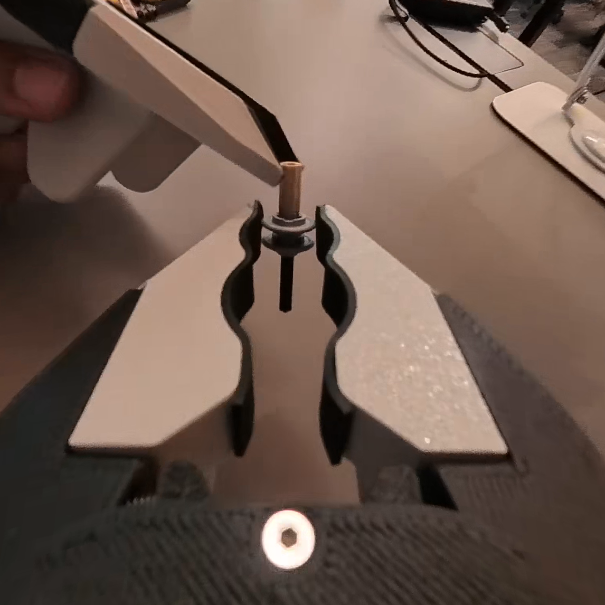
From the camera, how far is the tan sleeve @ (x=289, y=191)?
Around 137 millimetres
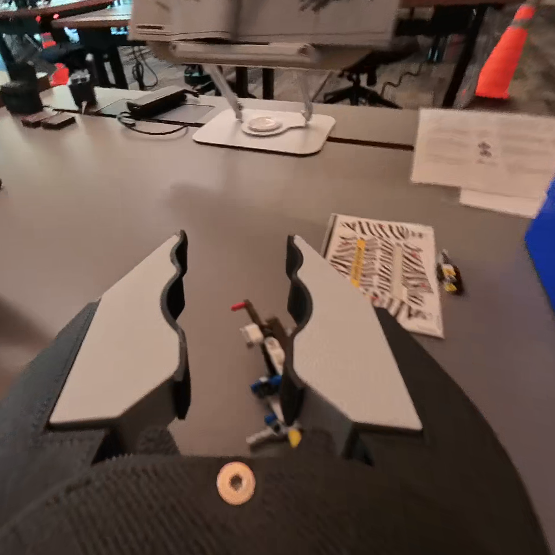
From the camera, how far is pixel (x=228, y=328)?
Around 267 millimetres
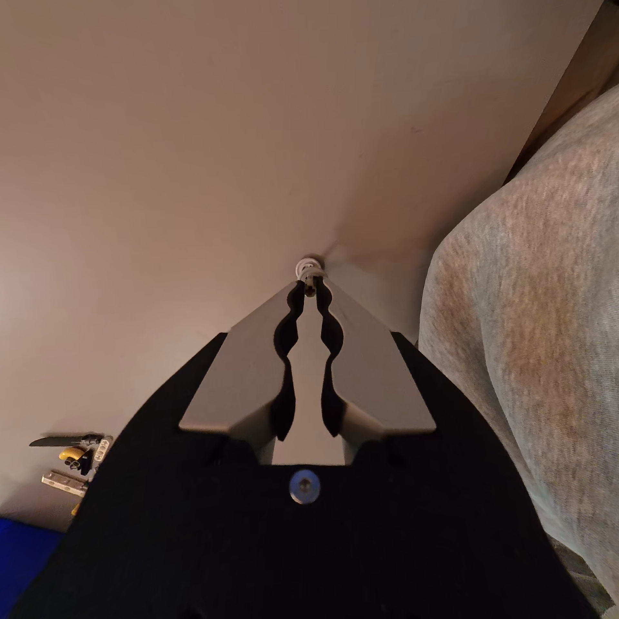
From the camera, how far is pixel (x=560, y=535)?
Around 139 millimetres
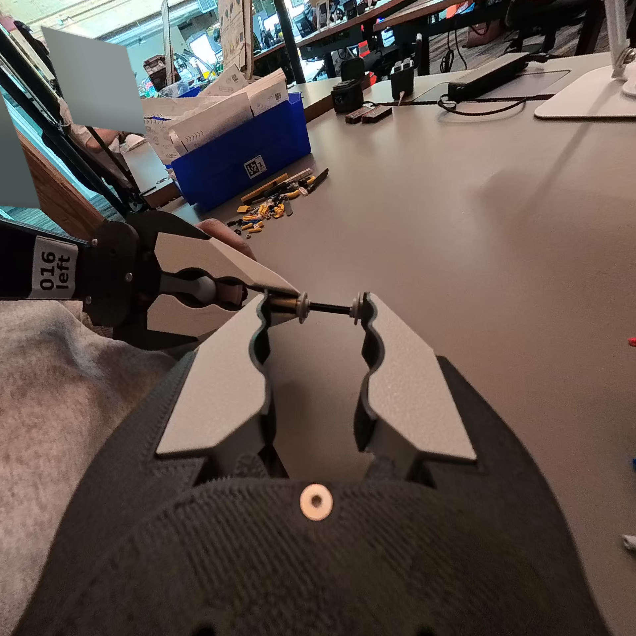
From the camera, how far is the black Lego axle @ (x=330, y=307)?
Around 150 millimetres
